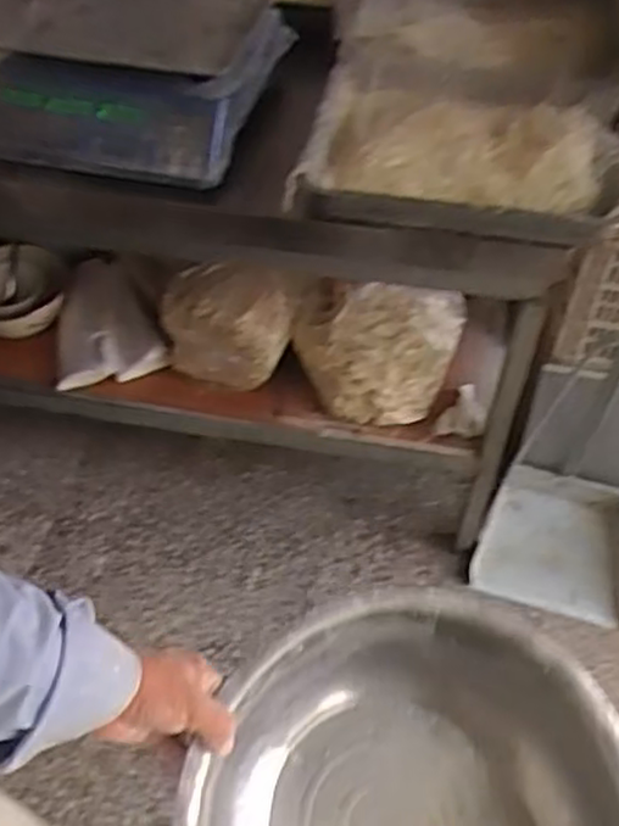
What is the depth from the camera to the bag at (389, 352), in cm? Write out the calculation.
Edge pixels: (291, 332), (463, 332)
Physical span parallel to the image plane ≈ 27.0 cm
Span in the image = 463 - 291 = 172 px
Focal length ≈ 850 px
Depth = focal length * physical span / span in the image = 850 * 27.0 / 172 = 133.4 cm
